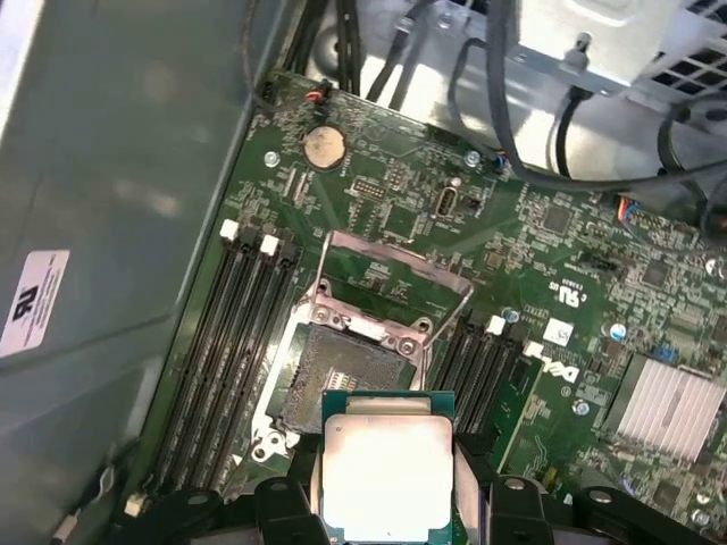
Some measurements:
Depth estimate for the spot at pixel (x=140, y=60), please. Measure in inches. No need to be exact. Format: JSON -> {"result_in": 5}
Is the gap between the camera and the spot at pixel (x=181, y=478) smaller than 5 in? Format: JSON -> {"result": false}
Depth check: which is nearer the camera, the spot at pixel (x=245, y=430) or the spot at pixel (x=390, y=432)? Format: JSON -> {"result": "spot at pixel (x=390, y=432)"}
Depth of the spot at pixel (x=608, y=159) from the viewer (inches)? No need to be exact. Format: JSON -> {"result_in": 9}
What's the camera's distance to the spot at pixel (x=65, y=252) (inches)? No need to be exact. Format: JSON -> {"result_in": 5}
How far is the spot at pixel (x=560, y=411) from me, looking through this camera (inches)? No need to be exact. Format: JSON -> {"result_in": 9}
